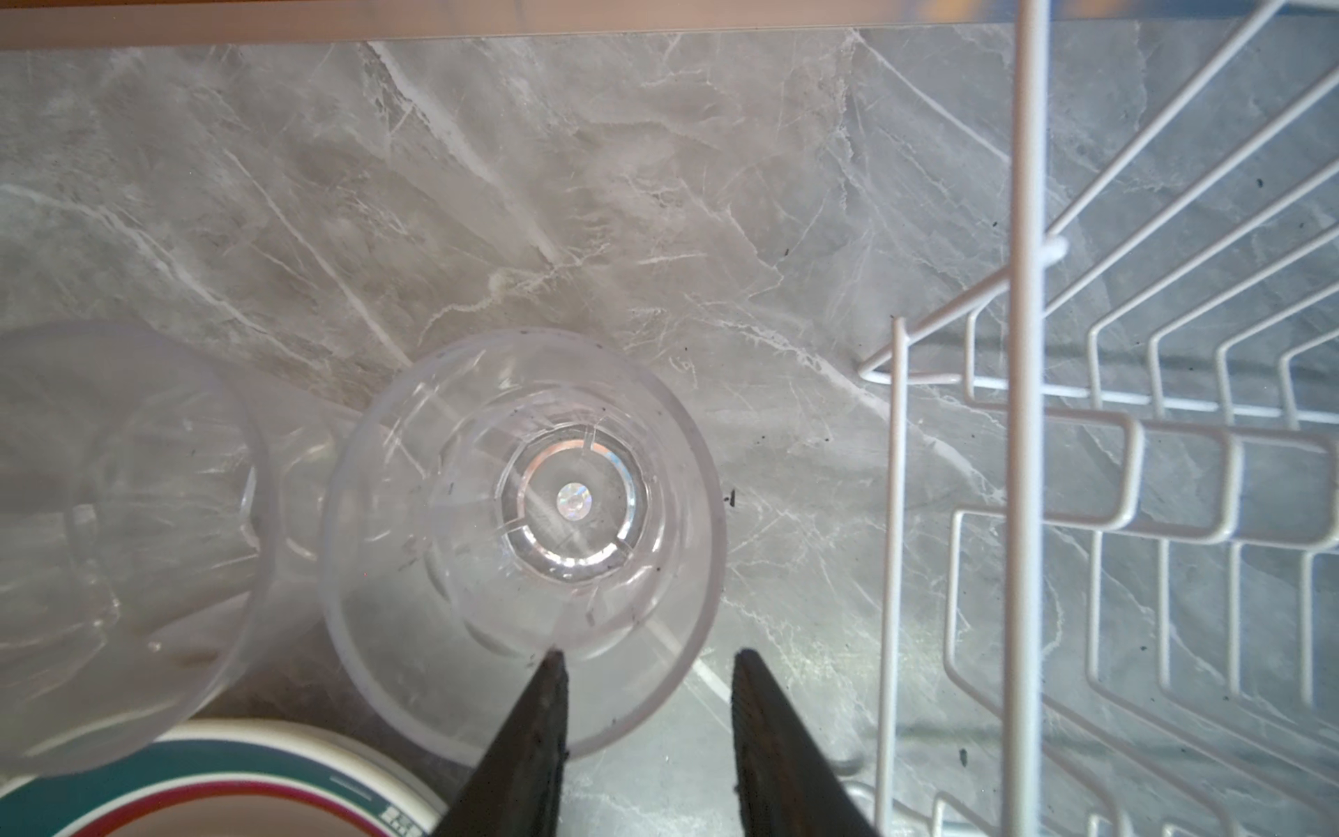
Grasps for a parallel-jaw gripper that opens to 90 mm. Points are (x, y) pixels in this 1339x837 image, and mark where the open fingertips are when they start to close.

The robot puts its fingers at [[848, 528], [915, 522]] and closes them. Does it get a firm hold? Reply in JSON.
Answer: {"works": true}

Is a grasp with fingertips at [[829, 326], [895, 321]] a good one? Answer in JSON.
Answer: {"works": false, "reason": "off_balance"}

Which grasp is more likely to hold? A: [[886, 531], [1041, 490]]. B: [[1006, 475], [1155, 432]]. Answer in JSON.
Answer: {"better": "B", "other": "finger_hits_object"}

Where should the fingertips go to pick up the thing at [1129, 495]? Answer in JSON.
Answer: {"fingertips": [[1032, 421], [1105, 485]]}

